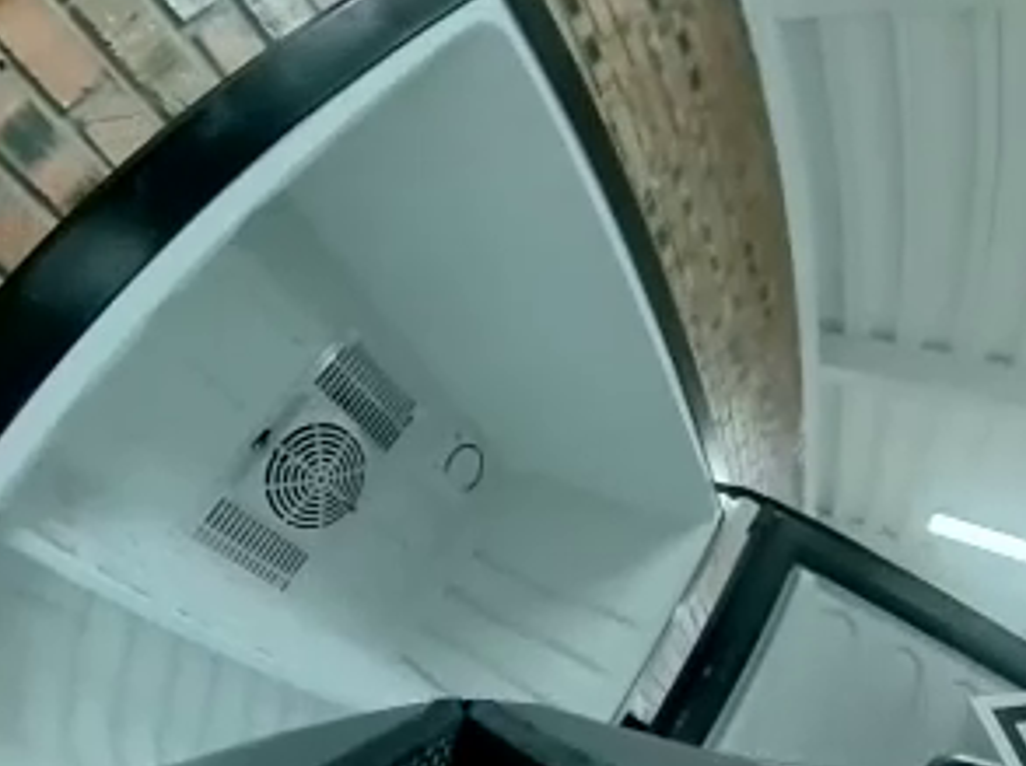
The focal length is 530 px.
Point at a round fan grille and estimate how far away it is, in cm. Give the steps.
Pixel: (313, 477)
Endpoints: (313, 424), (313, 526)
Apparent size = 526 - 424 = 102 px
True size ≈ 7.6 cm
Distance = focal length * true size / apparent size = 530 * 7.6 / 102 = 39.5 cm
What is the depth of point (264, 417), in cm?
34.8
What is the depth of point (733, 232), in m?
1.092
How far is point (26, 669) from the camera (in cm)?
27.3
